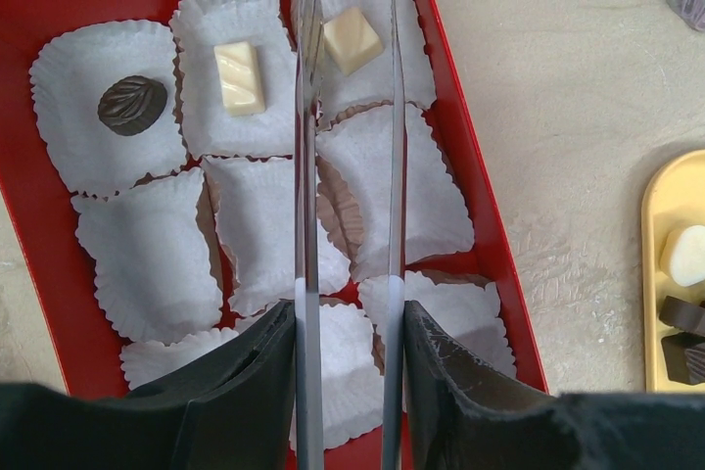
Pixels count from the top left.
From the camera's view, would pushing the white bar on its right side make it slide toward the white square?
Answer: No
The arm sets a ruler down so it separates the white square from the white bar. Which side of the ruler is the white square on in the image, left or right?
Answer: Right
Which half of the photo could you skip when looking for the part of the red box at (482,195), right or left?
Answer: Left
